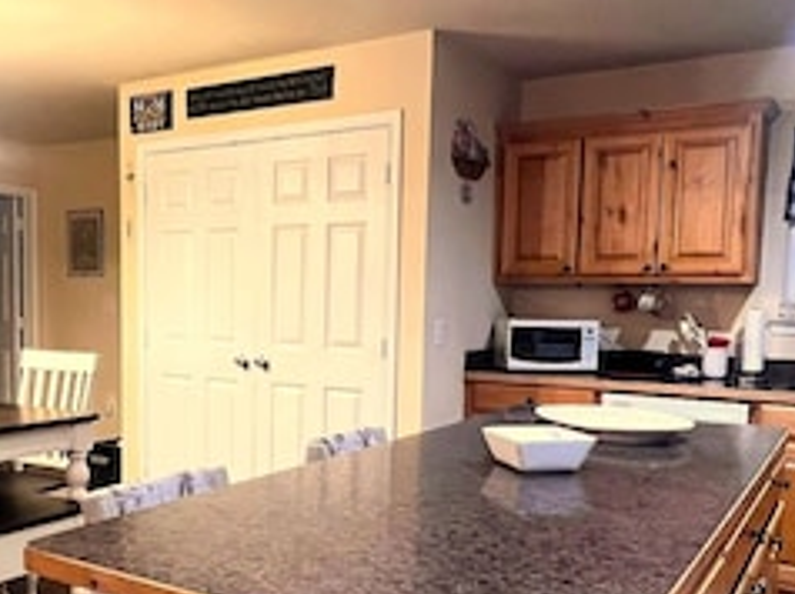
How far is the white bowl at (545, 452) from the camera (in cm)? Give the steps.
Edges: (485, 443), (595, 443)
Real size: about 23.3 cm
Apparent size = 595 - 485 = 110 px
Focal length: about 900 px
Depth = focal length * real size / apparent size = 900 * 23.3 / 110 = 190.6 cm
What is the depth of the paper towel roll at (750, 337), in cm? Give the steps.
Edges: (755, 307), (750, 375)
Real size: about 30.3 cm
Apparent size = sqrt((755 - 750)^2 + (375 - 307)^2) = 68 px
Depth = focal length * real size / apparent size = 900 * 30.3 / 68 = 401.0 cm
